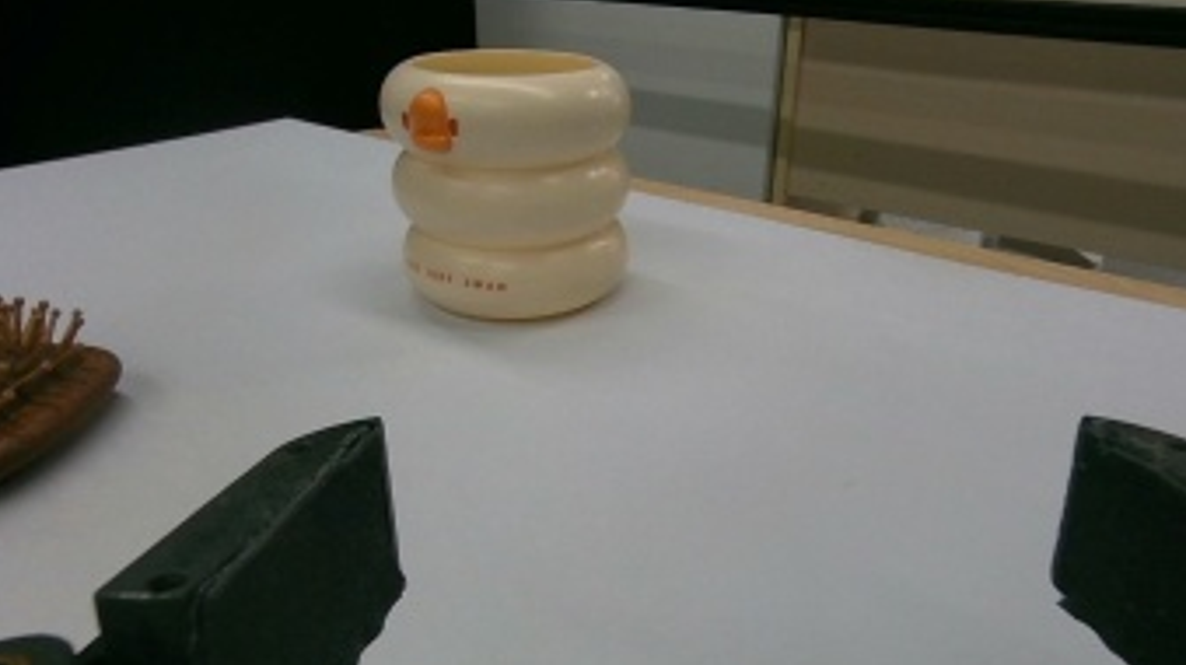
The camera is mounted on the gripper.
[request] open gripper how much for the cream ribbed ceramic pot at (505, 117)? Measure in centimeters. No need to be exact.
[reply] 10 cm or so.
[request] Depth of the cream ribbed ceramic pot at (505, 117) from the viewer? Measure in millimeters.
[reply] Looks like 281 mm.
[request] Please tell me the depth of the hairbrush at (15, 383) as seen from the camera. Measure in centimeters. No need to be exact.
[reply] It's 23 cm away.
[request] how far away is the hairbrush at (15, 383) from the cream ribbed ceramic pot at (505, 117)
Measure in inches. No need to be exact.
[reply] Roughly 7 in in a straight line.
